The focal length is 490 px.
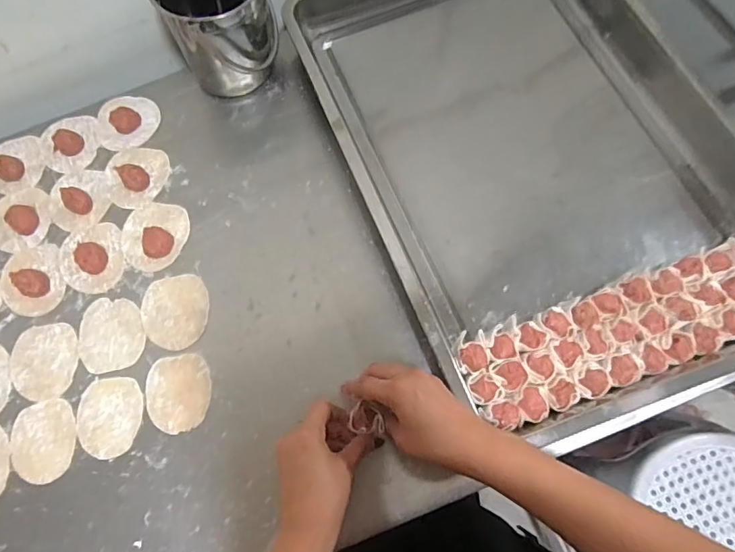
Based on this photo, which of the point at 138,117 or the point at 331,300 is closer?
the point at 331,300

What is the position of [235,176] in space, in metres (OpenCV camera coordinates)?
(-0.162, -0.121, 0.581)

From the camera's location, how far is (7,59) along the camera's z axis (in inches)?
21.71

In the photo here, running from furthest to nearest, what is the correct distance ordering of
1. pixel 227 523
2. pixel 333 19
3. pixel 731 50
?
pixel 731 50, pixel 333 19, pixel 227 523

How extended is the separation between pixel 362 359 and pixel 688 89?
1.520 feet

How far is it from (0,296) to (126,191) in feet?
0.62

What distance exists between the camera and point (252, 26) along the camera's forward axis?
559 millimetres

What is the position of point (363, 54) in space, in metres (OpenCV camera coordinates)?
(-0.009, -0.291, 0.656)

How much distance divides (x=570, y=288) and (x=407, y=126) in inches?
10.66

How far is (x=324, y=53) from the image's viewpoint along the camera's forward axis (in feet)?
2.08

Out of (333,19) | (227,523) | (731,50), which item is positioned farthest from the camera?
(731,50)

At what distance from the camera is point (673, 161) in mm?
592

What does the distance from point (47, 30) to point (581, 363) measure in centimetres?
69.0

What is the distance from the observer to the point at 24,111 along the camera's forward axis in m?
0.59

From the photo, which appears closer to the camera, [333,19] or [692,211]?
[692,211]

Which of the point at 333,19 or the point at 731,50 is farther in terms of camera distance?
the point at 731,50

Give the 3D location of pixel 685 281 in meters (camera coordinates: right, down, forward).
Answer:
(0.303, 0.006, 0.515)

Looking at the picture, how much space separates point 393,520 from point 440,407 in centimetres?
15.1

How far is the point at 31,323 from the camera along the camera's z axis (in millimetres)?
508

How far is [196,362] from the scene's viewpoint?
19.61 inches

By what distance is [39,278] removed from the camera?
517 millimetres

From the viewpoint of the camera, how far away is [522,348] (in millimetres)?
487

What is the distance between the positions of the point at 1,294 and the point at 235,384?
29.9cm
